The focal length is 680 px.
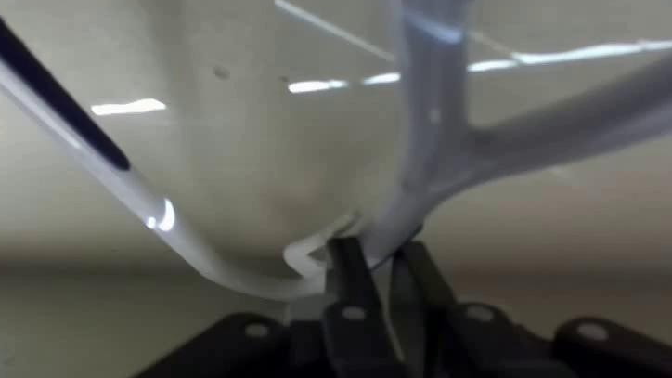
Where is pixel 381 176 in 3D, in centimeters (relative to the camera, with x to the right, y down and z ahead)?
(1.2, -0.3, 19.0)

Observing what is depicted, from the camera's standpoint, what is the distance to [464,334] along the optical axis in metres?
0.12

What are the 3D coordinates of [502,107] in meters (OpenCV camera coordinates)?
(0.037, -0.018, 0.160)

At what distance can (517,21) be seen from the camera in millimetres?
139

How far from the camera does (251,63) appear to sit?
0.16 metres

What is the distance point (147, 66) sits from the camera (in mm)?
162

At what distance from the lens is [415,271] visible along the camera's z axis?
0.493ft

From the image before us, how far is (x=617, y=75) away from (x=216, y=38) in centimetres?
8.4

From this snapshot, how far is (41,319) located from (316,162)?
0.16 m

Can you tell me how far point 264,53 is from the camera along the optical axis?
0.15m

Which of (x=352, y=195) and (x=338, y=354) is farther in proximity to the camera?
(x=352, y=195)

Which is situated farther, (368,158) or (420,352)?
(368,158)

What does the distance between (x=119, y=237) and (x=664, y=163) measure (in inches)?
6.81

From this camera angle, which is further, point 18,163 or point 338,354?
point 18,163

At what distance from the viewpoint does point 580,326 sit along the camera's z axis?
0.13 m

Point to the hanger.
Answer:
[440, 78]

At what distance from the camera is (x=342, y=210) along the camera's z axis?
20.7cm

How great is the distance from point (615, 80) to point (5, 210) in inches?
8.02
